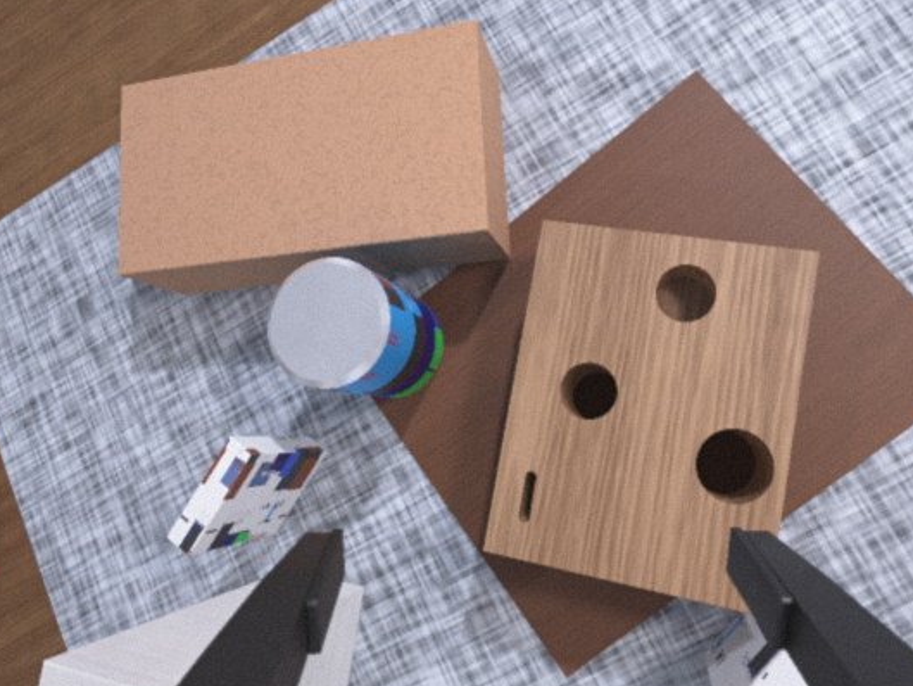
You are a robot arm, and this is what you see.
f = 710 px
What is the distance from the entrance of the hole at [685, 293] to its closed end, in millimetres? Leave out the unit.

32

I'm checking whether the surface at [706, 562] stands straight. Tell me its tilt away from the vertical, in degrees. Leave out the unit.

90

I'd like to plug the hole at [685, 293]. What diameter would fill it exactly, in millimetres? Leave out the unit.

32

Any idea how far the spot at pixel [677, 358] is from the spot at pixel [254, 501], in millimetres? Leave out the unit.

271

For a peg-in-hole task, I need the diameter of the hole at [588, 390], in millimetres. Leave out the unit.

32

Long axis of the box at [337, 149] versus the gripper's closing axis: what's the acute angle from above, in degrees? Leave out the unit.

3

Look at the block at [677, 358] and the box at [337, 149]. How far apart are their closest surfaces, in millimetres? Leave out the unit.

31

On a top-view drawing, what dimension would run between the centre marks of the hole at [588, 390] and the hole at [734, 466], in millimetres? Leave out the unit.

86

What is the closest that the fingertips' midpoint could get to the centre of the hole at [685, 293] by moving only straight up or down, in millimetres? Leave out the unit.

107

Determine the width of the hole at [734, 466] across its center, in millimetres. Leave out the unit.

40

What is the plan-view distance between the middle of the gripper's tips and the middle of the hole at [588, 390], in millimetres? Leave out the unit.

47

